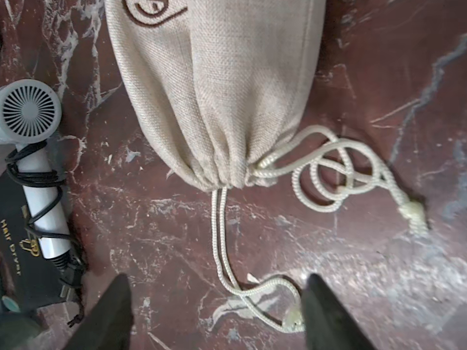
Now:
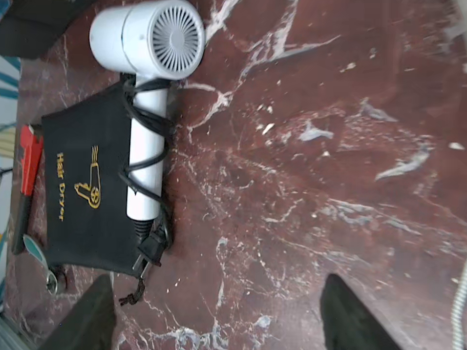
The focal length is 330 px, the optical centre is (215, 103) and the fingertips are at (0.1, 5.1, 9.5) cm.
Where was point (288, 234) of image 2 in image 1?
[140, 234]
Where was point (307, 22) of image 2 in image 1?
[106, 72]
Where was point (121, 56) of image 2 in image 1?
out of view
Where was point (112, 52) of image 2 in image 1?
out of view
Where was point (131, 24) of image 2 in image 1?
out of view
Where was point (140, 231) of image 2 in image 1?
[60, 265]
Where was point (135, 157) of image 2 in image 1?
[33, 211]
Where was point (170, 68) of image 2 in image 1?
[31, 135]
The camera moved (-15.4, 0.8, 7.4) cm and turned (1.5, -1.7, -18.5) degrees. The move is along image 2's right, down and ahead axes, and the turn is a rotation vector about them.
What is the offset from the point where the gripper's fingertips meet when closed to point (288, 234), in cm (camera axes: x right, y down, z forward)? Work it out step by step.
Same point in image 1: (140, 234)
Lens distortion: small
With the camera's turn undone = (140, 234) rotated by (-1.5, 1.7, 18.5) degrees = (110, 214)
Parallax in x = 110 − 288 = -178 px
Pixels from centre = 110 − 215 = -105 px
Depth = (focal length × move right − pixels from centre × move ahead) / parallax = (330 × (-15.4) − (-105) × 7.4) / (-178) = (-5082 − (-777)) / (-178) = -4305 / (-178) = 24.2 cm
Right of the camera ≈ 5.4 cm
Down from the camera ≈ 9.0 cm
Offset = (right, down, depth) − fingertips = (5.4, 9.0, 24.2) − (0.1, 5.1, 9.5) = (5.3, 3.9, 14.7) cm
Would closing now pinch that exact spot? no
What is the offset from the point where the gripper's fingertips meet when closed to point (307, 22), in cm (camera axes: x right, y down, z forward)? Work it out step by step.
Same point in image 1: (106, 72)
Lens distortion: small
With the camera's turn undone = (106, 72) rotated by (-1.5, 1.7, 18.5) degrees = (131, 50)
Parallax in x = 131 − 307 = -176 px
Pixels from centre = 131 − 215 = -84 px
Depth = (focal length × move right − pixels from centre × move ahead) / parallax = (330 × (-15.4) − (-84) × 7.4) / (-176) = (-5082 − (-621.6)) / (-176) = -4460.4 / (-176) = 25.3 cm
Right of the camera ≈ 7.1 cm
Down from the camera ≈ -5.8 cm
Offset = (right, down, depth) − fingertips = (7.1, -5.8, 25.3) − (0.1, 5.1, 9.5) = (7.0, -10.9, 15.8) cm
Would closing now pinch that exact spot? no
